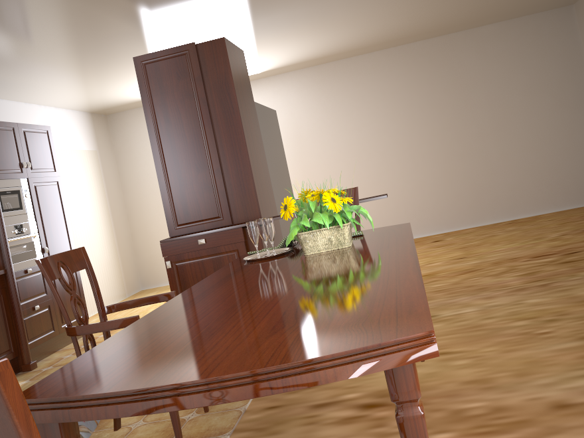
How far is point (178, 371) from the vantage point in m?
1.00

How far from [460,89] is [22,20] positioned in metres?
5.18

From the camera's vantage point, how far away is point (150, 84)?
14.5ft

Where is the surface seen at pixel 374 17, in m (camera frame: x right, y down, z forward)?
(0.81, -1.99, 5.62)

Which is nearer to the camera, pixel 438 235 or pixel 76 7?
pixel 76 7

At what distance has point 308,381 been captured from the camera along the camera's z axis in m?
0.91

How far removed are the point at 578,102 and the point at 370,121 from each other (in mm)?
2552

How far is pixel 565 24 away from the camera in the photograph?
22.7 ft

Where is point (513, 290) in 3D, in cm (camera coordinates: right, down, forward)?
(151, 48, 400)

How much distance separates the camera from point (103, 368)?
1132 millimetres

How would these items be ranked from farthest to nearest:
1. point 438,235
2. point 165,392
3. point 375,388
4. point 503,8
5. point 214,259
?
point 438,235 → point 503,8 → point 214,259 → point 375,388 → point 165,392

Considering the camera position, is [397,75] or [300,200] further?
[397,75]

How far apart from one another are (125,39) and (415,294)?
13.9 feet

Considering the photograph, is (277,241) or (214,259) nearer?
(214,259)

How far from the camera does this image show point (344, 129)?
7535 mm

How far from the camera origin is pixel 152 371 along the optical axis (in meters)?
1.03

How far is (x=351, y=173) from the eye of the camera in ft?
24.9

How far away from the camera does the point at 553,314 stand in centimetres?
330

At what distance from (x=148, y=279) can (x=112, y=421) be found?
16.9ft

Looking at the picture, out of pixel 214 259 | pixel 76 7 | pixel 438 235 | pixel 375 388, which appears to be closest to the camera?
pixel 375 388

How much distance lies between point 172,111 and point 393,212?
3.90 meters

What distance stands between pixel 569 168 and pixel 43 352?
20.0 feet

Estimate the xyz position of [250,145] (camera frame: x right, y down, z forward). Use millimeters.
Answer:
(-318, -568, 4476)
